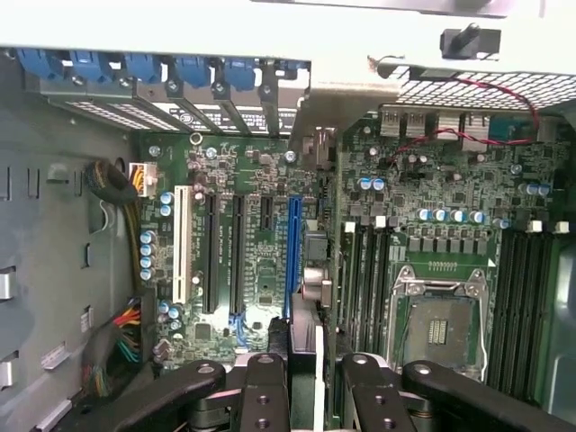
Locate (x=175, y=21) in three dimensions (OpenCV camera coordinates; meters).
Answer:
(-0.035, -0.062, 0.110)

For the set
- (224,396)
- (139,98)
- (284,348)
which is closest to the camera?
(224,396)

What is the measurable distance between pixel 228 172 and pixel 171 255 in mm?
76

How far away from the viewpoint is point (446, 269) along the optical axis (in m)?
0.271

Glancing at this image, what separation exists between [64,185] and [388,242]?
8.28 inches

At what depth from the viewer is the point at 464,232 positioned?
0.268 meters

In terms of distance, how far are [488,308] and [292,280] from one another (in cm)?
15.6

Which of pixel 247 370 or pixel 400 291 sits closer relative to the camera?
pixel 247 370

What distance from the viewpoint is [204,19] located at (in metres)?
0.110

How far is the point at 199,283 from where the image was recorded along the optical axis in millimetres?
268

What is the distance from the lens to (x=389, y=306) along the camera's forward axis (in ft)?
0.895

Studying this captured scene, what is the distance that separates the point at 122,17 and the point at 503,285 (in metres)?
0.293

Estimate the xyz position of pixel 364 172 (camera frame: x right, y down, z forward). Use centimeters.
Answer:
(5.8, -3.6, 26.5)

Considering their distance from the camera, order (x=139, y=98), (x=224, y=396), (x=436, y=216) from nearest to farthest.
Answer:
(x=224, y=396)
(x=139, y=98)
(x=436, y=216)

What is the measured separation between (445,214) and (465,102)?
87 mm

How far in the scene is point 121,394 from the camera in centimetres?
20.8

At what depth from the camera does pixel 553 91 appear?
0.591 ft

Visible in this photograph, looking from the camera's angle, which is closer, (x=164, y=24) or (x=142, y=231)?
(x=164, y=24)

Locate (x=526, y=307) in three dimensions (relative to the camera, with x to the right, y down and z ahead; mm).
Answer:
(185, 67, 271)

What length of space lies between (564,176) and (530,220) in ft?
0.141

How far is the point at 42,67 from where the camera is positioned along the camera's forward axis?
0.140 metres

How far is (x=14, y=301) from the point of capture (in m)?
0.154

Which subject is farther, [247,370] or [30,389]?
[30,389]
